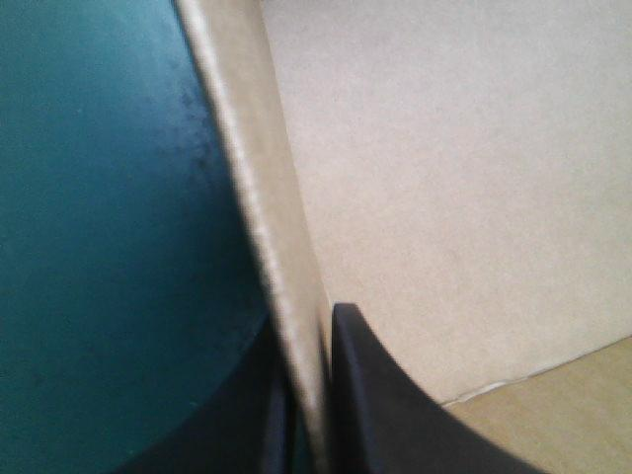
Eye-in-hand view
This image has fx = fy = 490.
[INFO] the spot at pixel (95, 246)-the spot at pixel (419, 262) closer to camera: The spot at pixel (95, 246).
[INFO] foreground pick, the spot at pixel (429, 248) vs the spot at pixel (38, 59): The spot at pixel (38, 59).
[INFO] foreground pick, the spot at pixel (193, 359) vs the spot at pixel (356, 312): The spot at pixel (356, 312).
[INFO] depth of the spot at pixel (78, 99): 6.0 in.
[INFO] d(the spot at pixel (419, 262), the spot at pixel (356, 312)): 3.2 in.
[INFO] estimated 3D distance, the spot at pixel (193, 359) to the spot at pixel (95, 246): 2.0 in.
[INFO] 3D distance between the spot at pixel (78, 99) and the spot at pixel (38, 59): 0.6 in.
